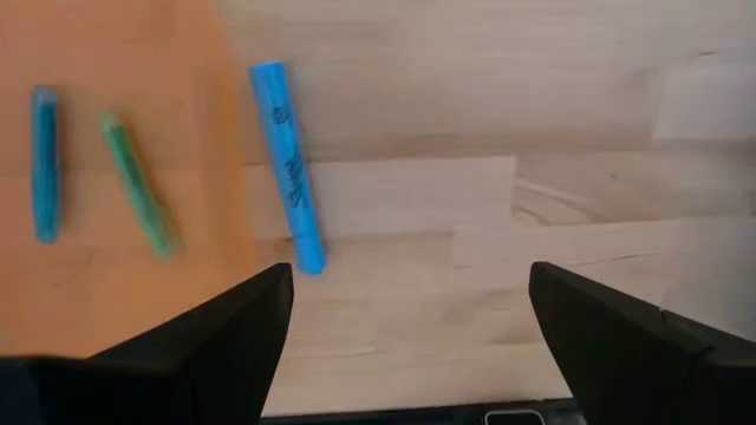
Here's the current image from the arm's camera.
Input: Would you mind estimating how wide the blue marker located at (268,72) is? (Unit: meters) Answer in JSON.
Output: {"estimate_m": 0.017}
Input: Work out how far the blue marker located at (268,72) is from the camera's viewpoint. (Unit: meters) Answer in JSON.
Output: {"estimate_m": 0.188}
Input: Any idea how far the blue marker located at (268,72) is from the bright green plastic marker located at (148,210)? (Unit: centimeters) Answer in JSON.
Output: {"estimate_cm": 11.3}
